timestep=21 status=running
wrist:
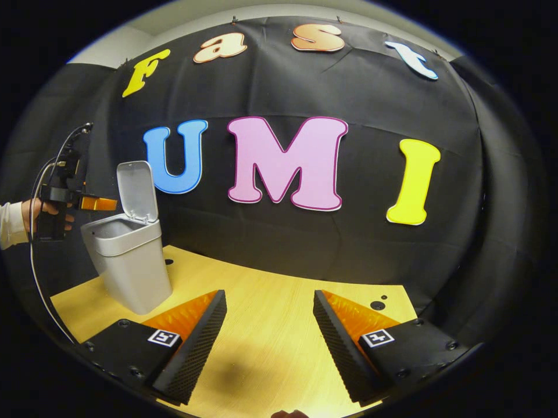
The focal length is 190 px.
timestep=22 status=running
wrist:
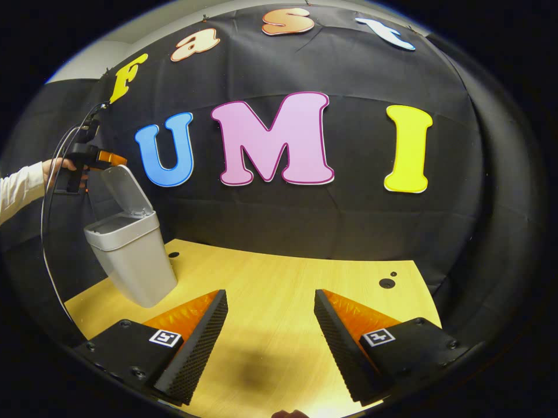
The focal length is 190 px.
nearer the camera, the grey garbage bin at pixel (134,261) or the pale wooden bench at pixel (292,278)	The grey garbage bin.
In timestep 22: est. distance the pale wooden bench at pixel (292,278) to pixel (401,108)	0.716 m.
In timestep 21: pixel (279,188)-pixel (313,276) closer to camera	Pixel (279,188).
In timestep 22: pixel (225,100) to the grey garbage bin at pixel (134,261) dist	0.633 m.
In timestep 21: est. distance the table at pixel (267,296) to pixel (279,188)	0.407 m.
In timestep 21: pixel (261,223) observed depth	0.629 m.
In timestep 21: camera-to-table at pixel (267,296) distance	0.564 m.
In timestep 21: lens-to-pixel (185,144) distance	0.584 m.
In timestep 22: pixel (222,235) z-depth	0.729 m.
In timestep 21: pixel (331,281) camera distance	0.655 m.
